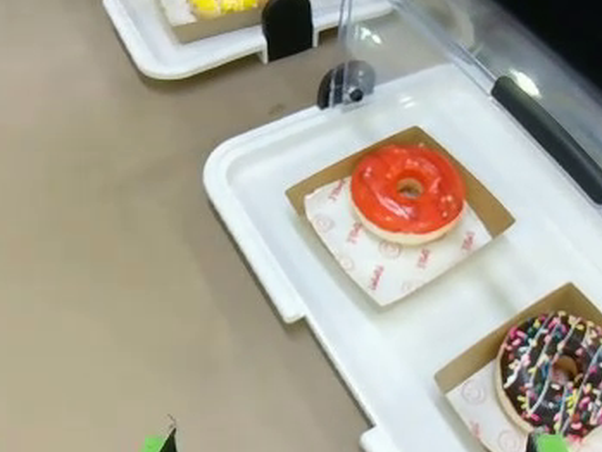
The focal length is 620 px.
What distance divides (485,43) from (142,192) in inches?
12.54

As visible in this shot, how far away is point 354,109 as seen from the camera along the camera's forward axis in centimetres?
56.5

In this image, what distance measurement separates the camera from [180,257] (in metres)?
0.503

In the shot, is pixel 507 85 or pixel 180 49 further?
pixel 180 49

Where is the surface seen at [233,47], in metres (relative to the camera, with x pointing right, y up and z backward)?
(-0.069, 0.181, -0.615)

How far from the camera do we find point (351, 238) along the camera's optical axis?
1.660ft

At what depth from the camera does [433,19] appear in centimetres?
38.9

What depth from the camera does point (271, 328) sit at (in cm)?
46.7

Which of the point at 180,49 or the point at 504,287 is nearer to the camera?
the point at 504,287

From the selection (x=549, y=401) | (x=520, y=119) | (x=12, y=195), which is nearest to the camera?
(x=520, y=119)

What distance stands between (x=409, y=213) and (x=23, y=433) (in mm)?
344

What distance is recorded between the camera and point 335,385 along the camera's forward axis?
1.444 feet

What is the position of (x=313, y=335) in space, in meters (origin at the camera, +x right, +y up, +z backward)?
(0.009, -0.082, -0.463)

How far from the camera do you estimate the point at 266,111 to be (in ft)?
1.965

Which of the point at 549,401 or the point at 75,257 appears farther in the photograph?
the point at 75,257

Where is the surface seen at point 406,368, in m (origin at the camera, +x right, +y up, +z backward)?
(0.076, -0.103, -0.441)

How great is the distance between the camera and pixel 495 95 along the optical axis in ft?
1.108

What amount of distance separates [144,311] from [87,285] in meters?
0.057

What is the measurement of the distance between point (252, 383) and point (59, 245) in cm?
21.2

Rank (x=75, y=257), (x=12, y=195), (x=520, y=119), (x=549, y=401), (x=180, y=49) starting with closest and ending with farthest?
(x=520, y=119)
(x=549, y=401)
(x=75, y=257)
(x=12, y=195)
(x=180, y=49)

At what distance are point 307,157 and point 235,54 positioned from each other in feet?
0.484

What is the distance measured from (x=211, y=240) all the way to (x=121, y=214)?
0.087 metres

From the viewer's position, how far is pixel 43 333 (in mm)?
465
